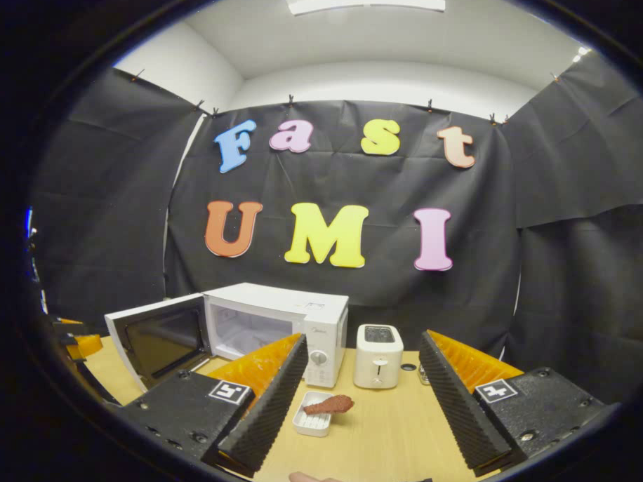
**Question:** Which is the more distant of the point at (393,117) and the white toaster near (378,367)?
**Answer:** The point at (393,117)

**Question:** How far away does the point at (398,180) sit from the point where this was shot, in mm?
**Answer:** Roughly 958 millimeters

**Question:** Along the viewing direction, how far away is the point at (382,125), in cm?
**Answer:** Roughly 100.6 centimeters

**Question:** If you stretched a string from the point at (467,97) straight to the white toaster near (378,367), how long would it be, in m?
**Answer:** Roughly 1.832 meters

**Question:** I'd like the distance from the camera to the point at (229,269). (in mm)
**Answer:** Roughly 1044 millimeters

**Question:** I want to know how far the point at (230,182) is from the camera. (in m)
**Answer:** Roughly 1.083 meters

